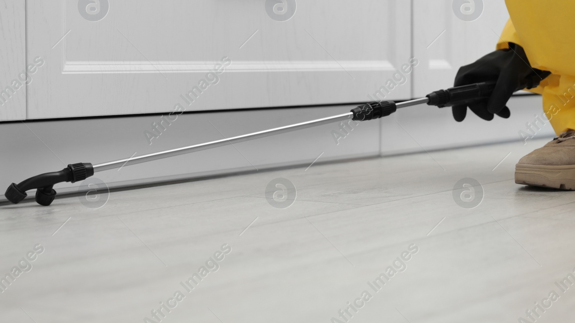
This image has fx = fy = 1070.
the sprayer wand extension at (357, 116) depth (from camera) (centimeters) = 192.1
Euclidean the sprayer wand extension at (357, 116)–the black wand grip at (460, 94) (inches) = 7.4
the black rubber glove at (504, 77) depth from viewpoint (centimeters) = 190.3
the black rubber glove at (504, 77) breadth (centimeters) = 11.8
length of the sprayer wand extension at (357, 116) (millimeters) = 868
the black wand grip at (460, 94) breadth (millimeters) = 33
